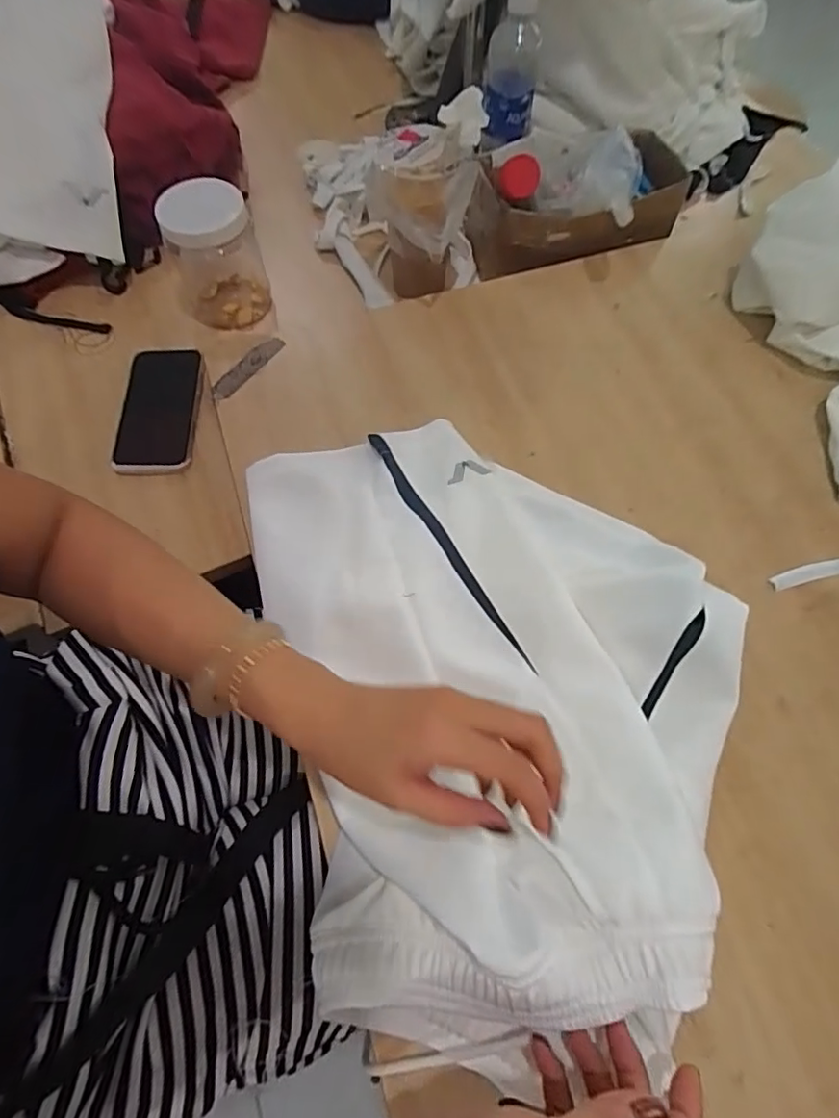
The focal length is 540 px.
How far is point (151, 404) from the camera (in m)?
0.584
